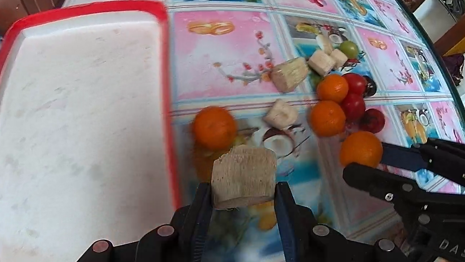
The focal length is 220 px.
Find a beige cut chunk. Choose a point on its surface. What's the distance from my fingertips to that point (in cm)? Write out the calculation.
Where the fingertips would meet: at (241, 188), depth ≈ 13.1 cm
Beige cut chunk: at (244, 174), depth ≈ 10.7 cm
Ahead = object depth − fingertip depth = 10.7 − 13.1 = -2.4 cm
Right of the fingertips ≈ 0.1 cm
Down from the fingertips ≈ -1.3 cm
Total distance = √(ahead² + right² + down²) = √((-2.4)² + 0.1² + (-1.3)²) = 2.7 cm
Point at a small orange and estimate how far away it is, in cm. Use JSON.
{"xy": [361, 146], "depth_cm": 14.0}
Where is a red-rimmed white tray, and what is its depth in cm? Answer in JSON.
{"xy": [73, 156], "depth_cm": 14.6}
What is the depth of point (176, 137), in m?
0.186
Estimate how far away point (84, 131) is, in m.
0.157
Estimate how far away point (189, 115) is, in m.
0.196
